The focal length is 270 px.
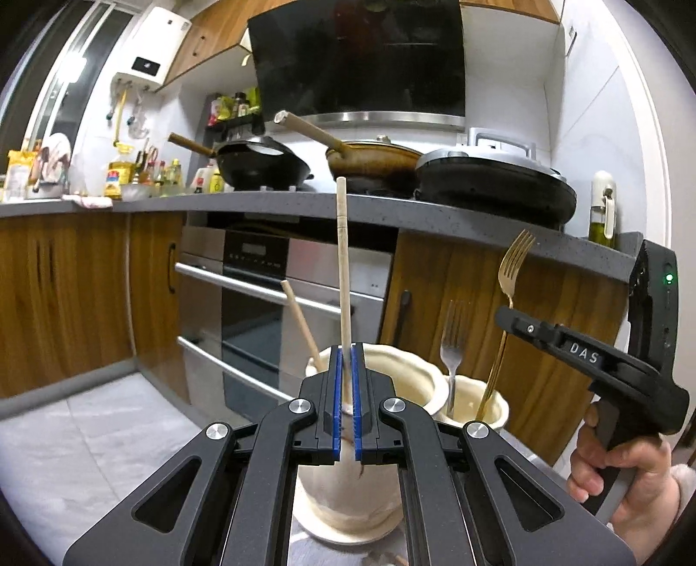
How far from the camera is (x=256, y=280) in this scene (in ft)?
1.758

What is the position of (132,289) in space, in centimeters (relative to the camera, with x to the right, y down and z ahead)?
(-87.6, 0.7, 82.4)

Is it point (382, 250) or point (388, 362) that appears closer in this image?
point (388, 362)

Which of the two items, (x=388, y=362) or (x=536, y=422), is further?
(x=536, y=422)

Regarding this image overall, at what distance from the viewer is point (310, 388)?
0.090m

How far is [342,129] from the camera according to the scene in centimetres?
99.2

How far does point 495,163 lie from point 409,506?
373mm

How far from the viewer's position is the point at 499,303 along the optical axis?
1.197 ft

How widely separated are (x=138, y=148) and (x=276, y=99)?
837 mm

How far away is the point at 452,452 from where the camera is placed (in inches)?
2.41

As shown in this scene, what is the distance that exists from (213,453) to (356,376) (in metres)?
0.058

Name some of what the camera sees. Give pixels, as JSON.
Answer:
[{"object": "upright chopstick", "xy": [342, 270]}, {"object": "larger cream pot", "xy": [392, 370]}]

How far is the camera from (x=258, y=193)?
47.5 cm

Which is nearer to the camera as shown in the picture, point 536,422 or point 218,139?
point 536,422

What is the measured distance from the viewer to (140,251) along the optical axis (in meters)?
0.757

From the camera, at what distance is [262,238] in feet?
1.703

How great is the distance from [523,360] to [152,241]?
103.6 cm

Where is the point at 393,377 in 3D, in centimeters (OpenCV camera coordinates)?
(3.1, 6.2, 17.6)
